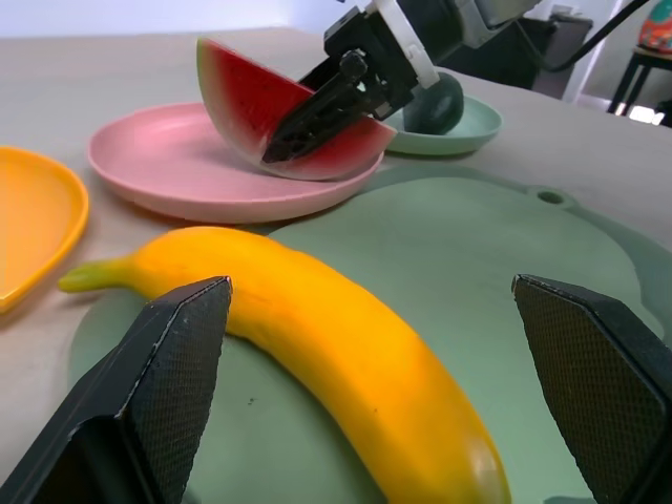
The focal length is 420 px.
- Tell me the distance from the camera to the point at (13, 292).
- 136 mm
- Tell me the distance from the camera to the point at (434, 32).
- 194 mm
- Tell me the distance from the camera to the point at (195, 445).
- 77 mm
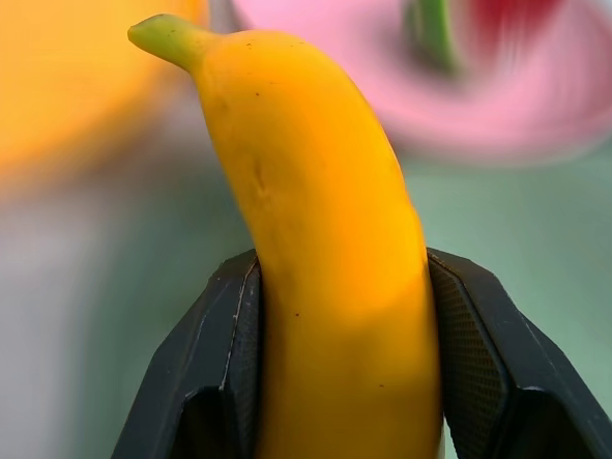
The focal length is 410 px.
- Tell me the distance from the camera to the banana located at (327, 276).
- 75 mm
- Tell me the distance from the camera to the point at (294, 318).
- 76 mm
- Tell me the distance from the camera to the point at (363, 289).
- 73 mm
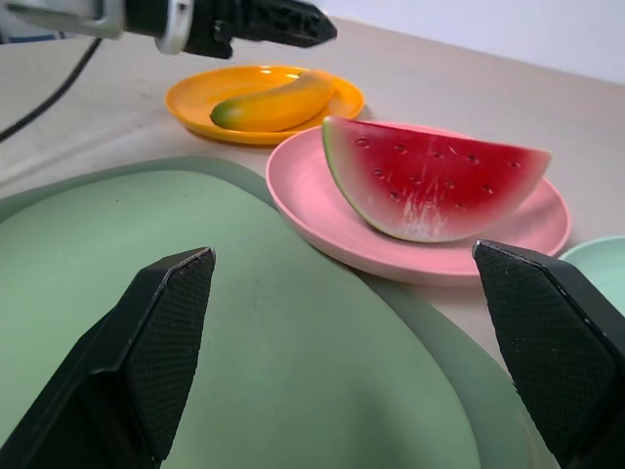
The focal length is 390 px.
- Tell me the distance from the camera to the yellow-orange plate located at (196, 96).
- 421 mm
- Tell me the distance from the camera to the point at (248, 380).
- 167 mm
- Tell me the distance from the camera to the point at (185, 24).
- 235 mm
